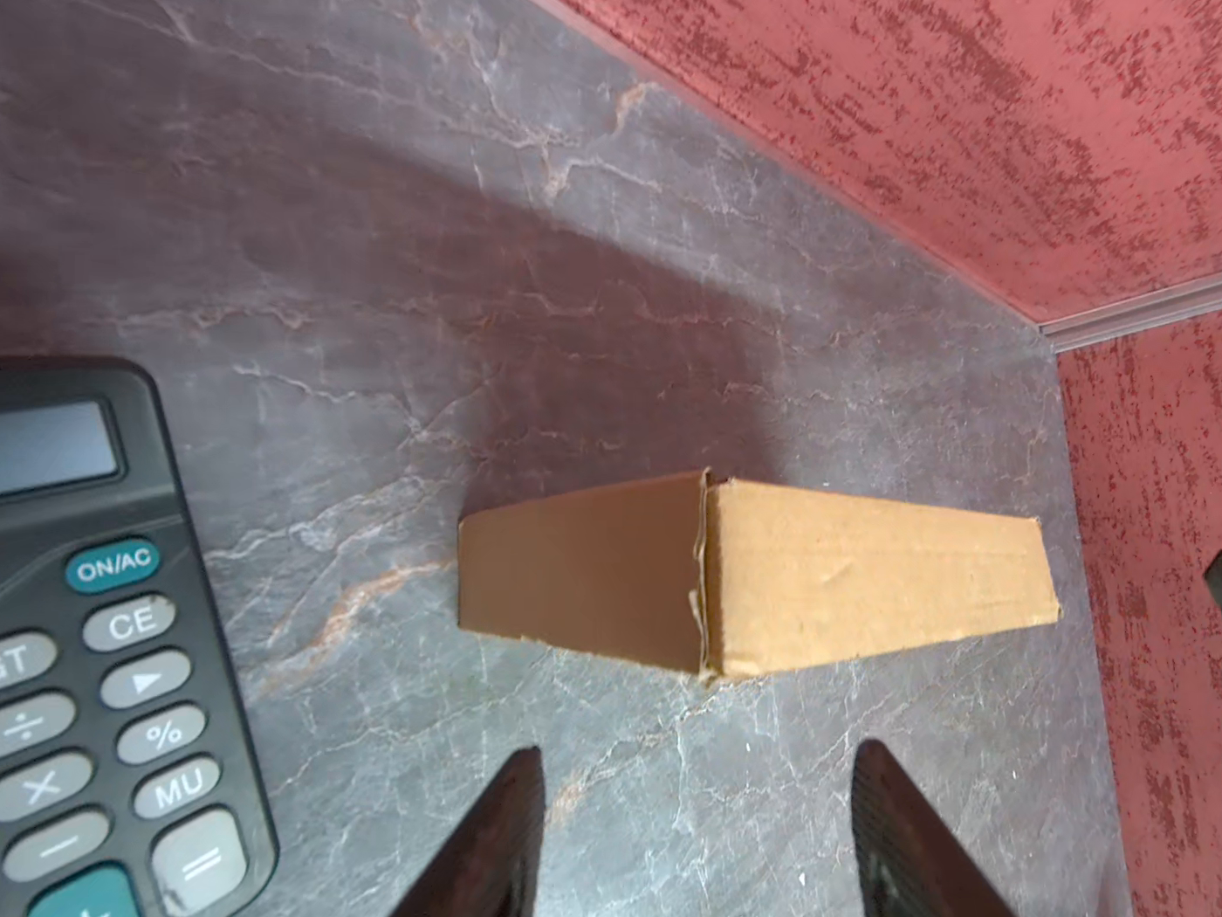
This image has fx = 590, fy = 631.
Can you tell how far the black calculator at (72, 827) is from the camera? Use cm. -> 13.9
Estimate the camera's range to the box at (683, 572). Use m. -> 0.134
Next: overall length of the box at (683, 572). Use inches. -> 9.0
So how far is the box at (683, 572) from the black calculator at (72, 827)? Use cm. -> 15.6
